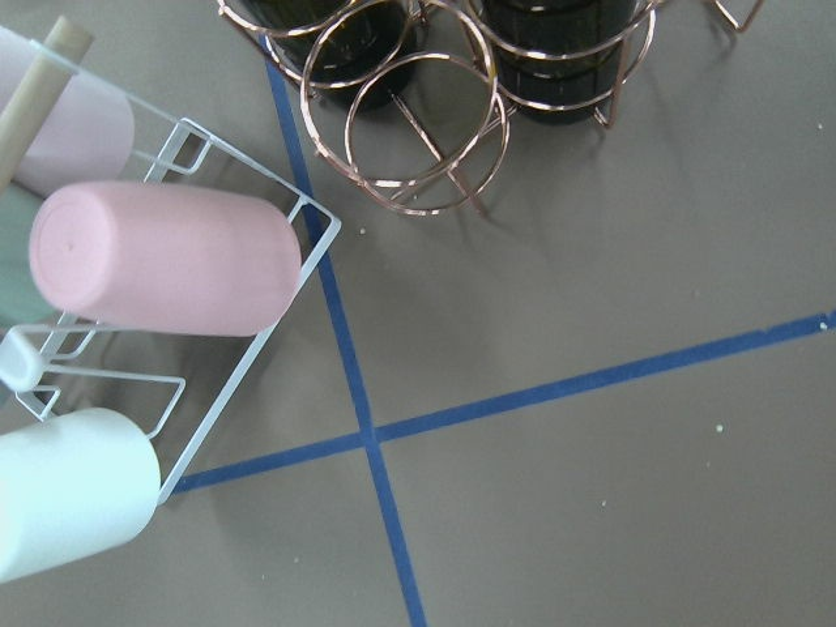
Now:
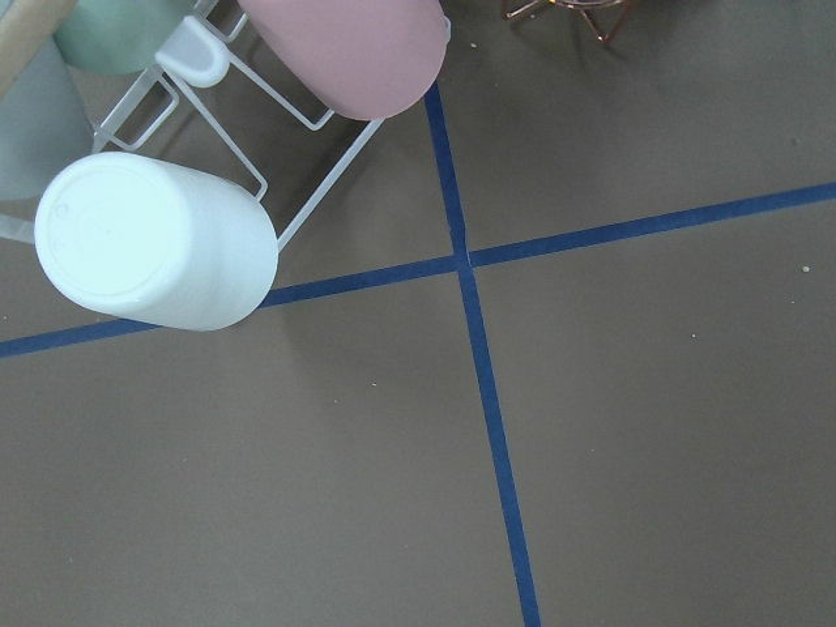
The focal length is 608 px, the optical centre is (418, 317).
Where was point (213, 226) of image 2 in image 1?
[58, 499]
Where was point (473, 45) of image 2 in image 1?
[362, 231]
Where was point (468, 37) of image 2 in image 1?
[356, 224]
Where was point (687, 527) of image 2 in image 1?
out of view
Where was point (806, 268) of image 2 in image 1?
[719, 427]
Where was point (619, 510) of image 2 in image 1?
out of view
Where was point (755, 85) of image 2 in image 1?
[645, 240]
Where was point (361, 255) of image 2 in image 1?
[276, 436]
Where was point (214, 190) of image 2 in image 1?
[73, 451]
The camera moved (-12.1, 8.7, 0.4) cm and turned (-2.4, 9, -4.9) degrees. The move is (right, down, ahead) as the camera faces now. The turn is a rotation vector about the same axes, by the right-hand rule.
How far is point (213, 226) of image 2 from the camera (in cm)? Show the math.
Match in image 1: (58, 499)
Lens distortion: small
Corrected for the turn = (58, 499) rotated by (2.4, -9, 4.9) degrees = (-96, 452)
Disparity in x = -96 - 213 = -309 px
Pixels from centre = -96 - 418 = -514 px
Depth = (focal length * move right - pixels from centre * move ahead) / disparity = (608 * (-12.1) - (-514) * 0.4) / (-309) = (-7356.8 - (-205.6)) / (-309) = -7151.2 / (-309) = 23.1 cm
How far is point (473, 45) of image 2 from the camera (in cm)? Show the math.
Match in image 1: (362, 231)
Lens distortion: small
Corrected for the turn = (362, 231) rotated by (2.4, -9, 4.9) degrees = (272, 193)
Disparity in x = 272 - 473 = -201 px
Pixels from centre = 272 - 418 = -146 px
Depth = (focal length * move right - pixels from centre * move ahead) / disparity = (608 * (-12.1) - (-146) * 0.4) / (-201) = (-7356.8 - (-58.4)) / (-201) = -7298.4 / (-201) = 36.3 cm
